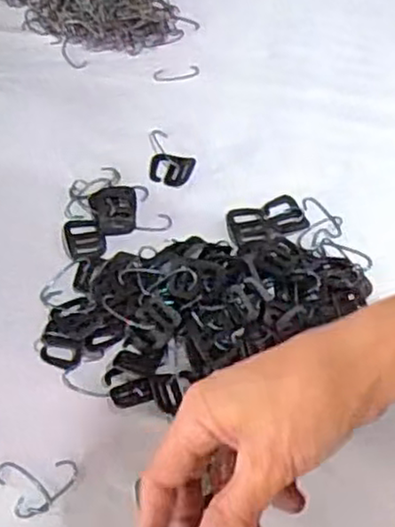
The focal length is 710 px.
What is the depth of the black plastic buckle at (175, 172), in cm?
51.6
